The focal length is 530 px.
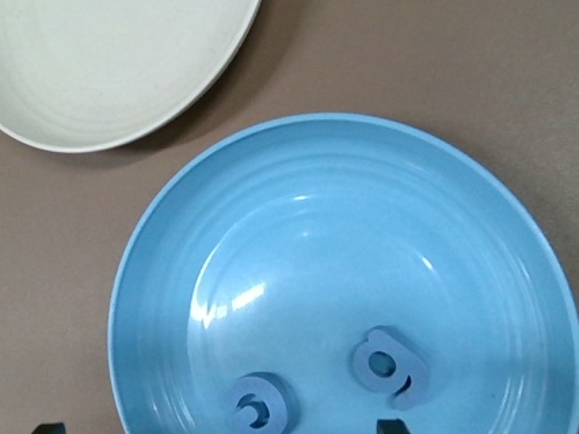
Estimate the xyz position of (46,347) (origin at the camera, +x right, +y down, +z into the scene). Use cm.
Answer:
(-13.5, 7.3, 28.1)

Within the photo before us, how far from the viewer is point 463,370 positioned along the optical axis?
0.214 m

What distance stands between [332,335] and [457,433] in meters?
0.063

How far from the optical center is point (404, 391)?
0.216m

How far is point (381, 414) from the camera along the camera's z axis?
222 mm

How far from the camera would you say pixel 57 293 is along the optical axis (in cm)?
28.1

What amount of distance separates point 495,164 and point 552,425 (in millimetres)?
102

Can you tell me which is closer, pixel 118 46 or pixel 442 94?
pixel 442 94

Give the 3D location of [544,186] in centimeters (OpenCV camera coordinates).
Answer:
(10.2, -1.2, 21.6)

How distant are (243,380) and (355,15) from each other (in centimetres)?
17.3

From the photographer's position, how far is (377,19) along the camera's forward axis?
9.43 inches

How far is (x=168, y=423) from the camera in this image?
0.241 meters

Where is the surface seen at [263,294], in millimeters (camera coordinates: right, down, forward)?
(-12, 36, 242)

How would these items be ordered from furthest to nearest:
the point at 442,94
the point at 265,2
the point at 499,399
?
the point at 265,2 → the point at 442,94 → the point at 499,399

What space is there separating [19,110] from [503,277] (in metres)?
0.255

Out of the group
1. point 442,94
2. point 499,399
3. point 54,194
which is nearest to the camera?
point 499,399

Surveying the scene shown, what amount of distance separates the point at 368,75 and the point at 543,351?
134 mm

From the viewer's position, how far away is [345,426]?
0.737ft

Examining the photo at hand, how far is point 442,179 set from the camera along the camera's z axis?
0.212 m

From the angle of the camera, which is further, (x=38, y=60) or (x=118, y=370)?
(x=38, y=60)

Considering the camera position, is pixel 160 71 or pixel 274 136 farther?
pixel 160 71

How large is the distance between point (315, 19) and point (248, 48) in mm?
34

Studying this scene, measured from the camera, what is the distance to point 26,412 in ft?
0.927
